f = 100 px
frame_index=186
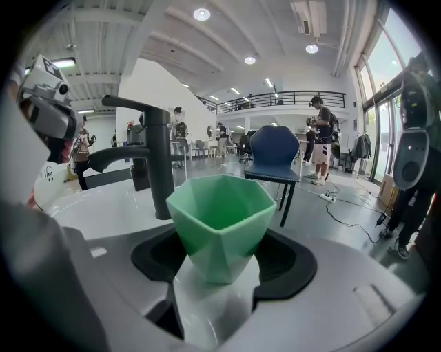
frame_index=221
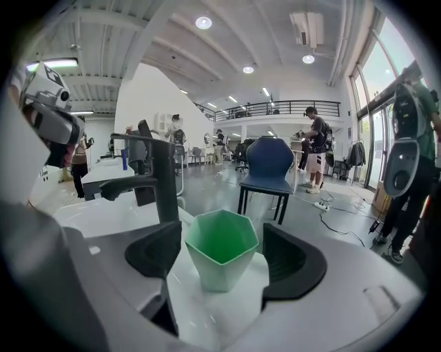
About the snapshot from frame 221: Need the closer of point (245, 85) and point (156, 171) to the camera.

point (156, 171)

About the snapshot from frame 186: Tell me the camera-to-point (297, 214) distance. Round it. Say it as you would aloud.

eighty-nine centimetres

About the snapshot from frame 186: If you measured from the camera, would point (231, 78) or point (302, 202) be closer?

point (302, 202)

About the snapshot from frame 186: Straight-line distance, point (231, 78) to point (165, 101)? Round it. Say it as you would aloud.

five hundred forty-three centimetres

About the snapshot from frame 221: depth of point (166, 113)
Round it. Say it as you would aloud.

three hundred three centimetres

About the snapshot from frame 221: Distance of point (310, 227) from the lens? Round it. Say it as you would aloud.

eighty centimetres

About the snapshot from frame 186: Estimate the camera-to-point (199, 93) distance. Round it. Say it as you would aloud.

seven hundred one centimetres

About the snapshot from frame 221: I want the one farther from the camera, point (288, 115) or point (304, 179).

point (288, 115)

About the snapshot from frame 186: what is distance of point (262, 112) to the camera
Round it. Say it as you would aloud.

four hundred ninety-five centimetres

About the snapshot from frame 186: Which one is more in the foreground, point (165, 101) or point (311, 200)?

point (311, 200)

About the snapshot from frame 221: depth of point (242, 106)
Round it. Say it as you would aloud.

five hundred seventy-six centimetres

